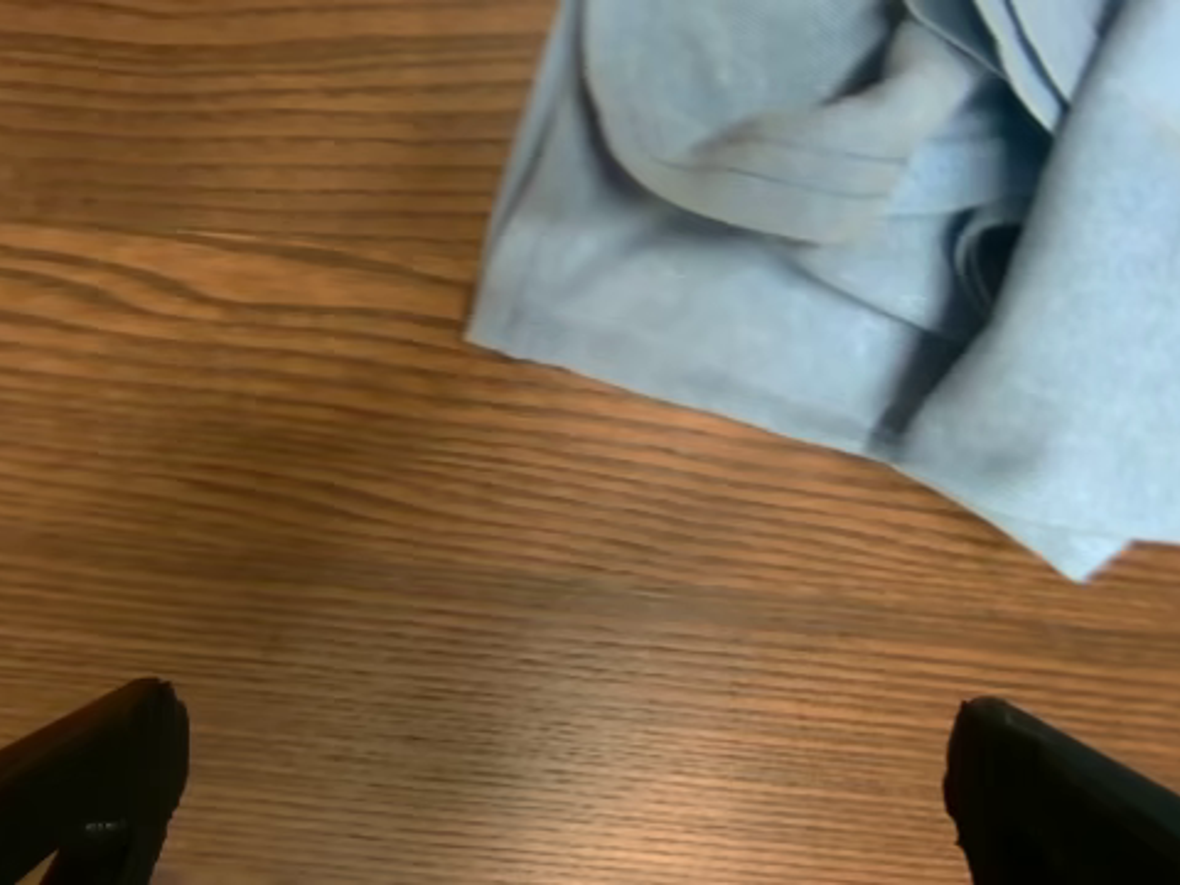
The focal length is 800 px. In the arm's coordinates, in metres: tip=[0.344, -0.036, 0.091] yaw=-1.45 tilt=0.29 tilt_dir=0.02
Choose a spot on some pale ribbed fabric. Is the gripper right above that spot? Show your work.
Pale ribbed fabric: pixel (932, 232)
Spot straight below the gripper: (557, 516)
Offset right in the picture ≈ 0.086 m
Offset up in the picture ≈ 0.067 m
Picture right, in the arm's axes = (cos(yaw), sin(yaw)) = (cos(-1.45), sin(-1.45)) = (0.121, -0.993)
Picture up, in the arm's axes = (-sin(yaw), cos(yaw)) = (0.993, 0.121)
Move = offset right × picture right + offset up × picture up = 0.086 × (0.121, -0.993) + 0.067 × (0.993, 0.121) = (0.077, -0.077) m
New position = tip + move = (0.344, -0.036) + (0.077, -0.077) = (0.421, -0.113) m
Distance to move = √(0.077² + (-0.077)²) = 0.109 m
Lined up (within 0.02 m)? 0.109 ≥ 0.02, so no
